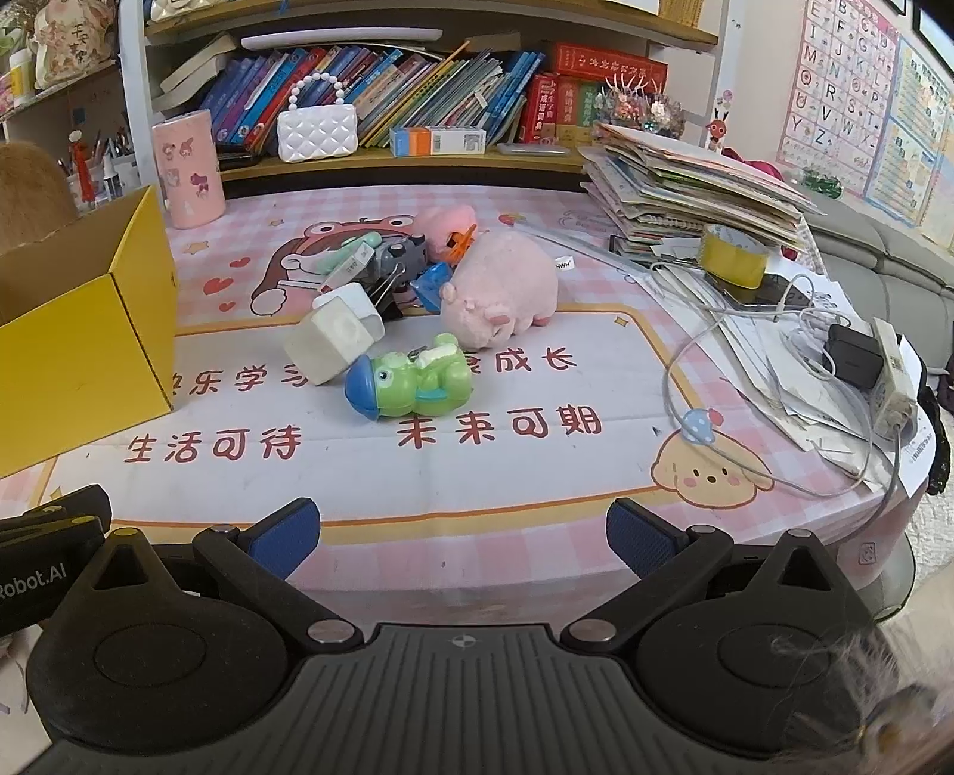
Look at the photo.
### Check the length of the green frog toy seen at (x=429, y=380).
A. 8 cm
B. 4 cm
A. 8 cm

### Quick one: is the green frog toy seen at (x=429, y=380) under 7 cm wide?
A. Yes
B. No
A. Yes

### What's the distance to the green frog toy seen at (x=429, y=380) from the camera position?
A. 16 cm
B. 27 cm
B. 27 cm

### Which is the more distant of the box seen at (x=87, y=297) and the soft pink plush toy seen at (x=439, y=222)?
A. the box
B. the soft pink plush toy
B. the soft pink plush toy

